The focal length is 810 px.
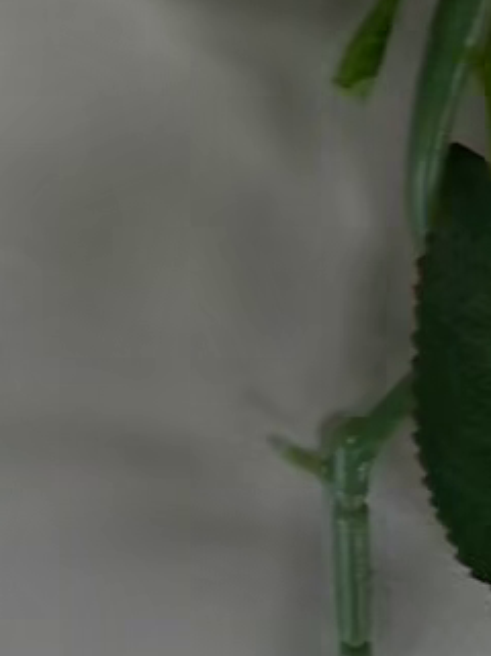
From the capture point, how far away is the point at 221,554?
139 mm

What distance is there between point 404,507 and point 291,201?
0.200ft

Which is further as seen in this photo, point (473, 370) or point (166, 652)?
point (166, 652)

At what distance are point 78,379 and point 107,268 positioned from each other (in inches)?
0.71

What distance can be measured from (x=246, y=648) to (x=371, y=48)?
4.24 inches

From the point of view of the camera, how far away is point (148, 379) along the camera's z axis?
117 millimetres

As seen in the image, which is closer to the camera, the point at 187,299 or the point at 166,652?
the point at 187,299

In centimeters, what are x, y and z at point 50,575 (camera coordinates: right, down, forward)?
(-3.2, 4.0, 13.3)

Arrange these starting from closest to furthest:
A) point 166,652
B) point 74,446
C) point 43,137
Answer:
point 43,137, point 74,446, point 166,652

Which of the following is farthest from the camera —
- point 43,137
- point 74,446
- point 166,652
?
point 166,652

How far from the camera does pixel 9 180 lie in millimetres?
97

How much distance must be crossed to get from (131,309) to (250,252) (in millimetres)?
18

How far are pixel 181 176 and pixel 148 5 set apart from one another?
2.2cm

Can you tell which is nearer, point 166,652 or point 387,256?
point 387,256

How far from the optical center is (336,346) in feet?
0.397

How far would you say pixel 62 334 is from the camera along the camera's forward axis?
0.110 metres

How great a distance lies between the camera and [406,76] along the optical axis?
0.332 ft

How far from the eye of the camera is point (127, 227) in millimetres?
104

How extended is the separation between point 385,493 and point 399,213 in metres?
0.050

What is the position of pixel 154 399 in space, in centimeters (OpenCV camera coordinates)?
(-1.3, 1.0, 11.9)

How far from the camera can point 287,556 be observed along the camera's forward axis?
0.142 metres

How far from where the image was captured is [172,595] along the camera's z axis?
0.141 meters

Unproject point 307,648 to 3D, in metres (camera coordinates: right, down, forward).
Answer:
(0.011, 0.058, 0.155)
